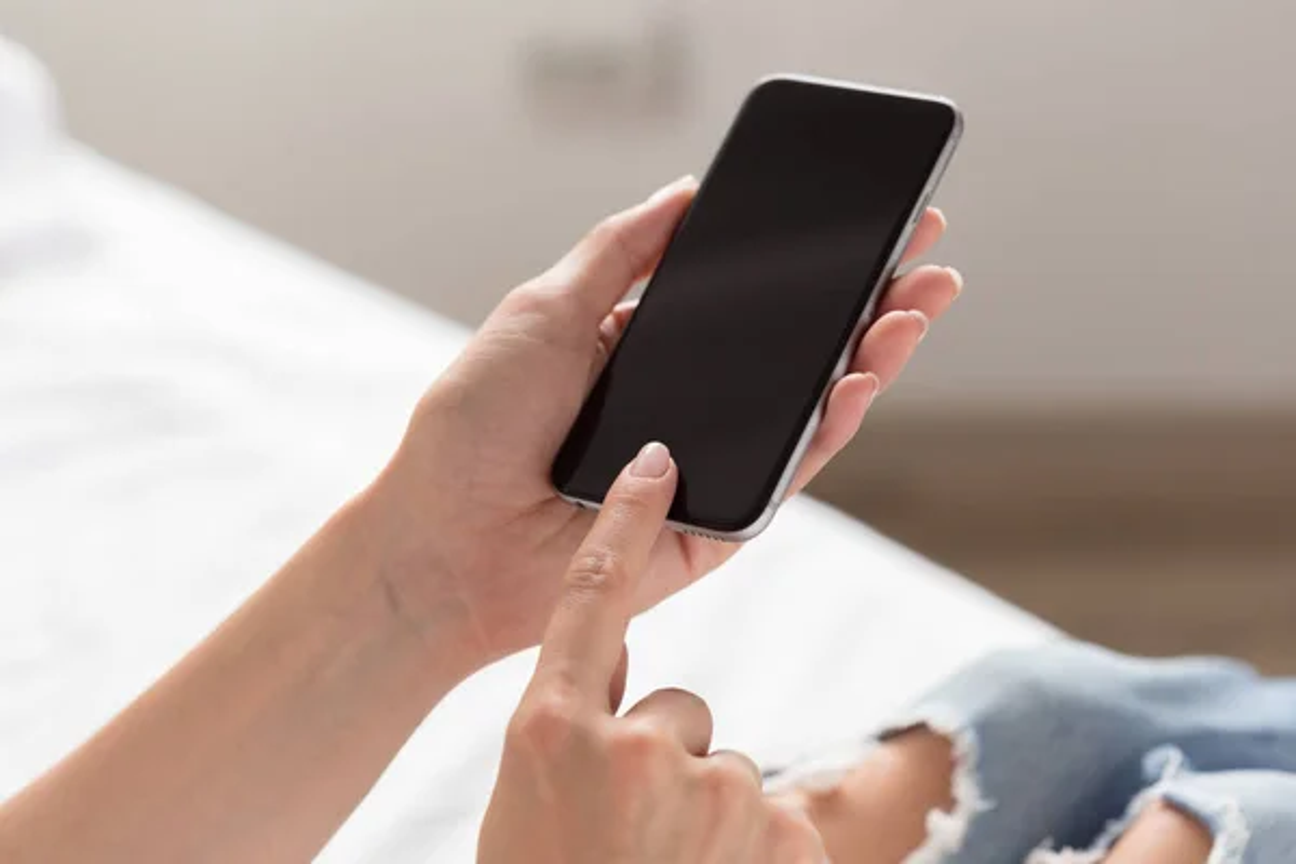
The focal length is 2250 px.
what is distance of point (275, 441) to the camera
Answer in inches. 29.5 inches.
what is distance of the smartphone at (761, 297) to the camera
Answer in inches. 23.4 inches.
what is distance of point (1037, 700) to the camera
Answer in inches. 24.2 inches.
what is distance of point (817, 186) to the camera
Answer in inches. 23.9 inches.
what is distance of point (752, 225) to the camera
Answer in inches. 24.0 inches.
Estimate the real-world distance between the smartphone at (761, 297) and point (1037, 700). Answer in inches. 5.3 inches.
